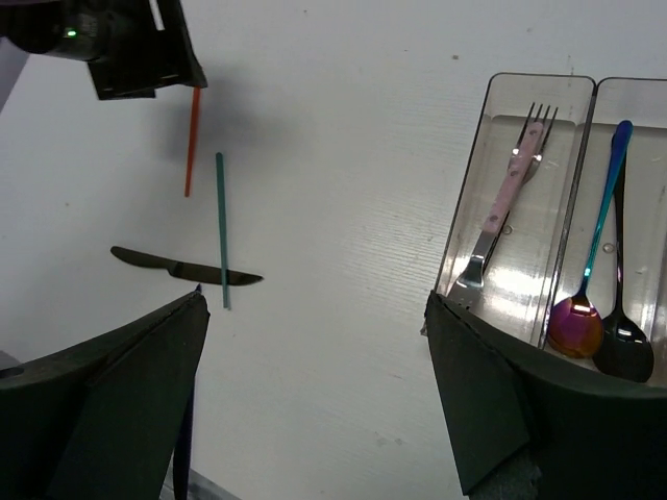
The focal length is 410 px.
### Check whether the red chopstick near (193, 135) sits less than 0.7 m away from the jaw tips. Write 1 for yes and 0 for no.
1

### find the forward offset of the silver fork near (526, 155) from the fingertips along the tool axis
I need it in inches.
Measured along the approach axis, the fingertips are short of the silver fork near (526, 155) by 8.0 in.

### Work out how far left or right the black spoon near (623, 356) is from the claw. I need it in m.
Centering the tool tip on the black spoon near (623, 356) calls for a sideways translation of 0.210 m right.

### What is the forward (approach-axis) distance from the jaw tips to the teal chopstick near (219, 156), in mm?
Along the gripper's pointing direction, the teal chopstick near (219, 156) lies ahead of the fingertips by 316 mm.

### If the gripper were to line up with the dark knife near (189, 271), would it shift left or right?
Relative to my fingers, the dark knife near (189, 271) is on my left.

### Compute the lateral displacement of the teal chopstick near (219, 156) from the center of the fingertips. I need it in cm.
Taken left-right from the claw, the teal chopstick near (219, 156) is located 13.2 cm left.

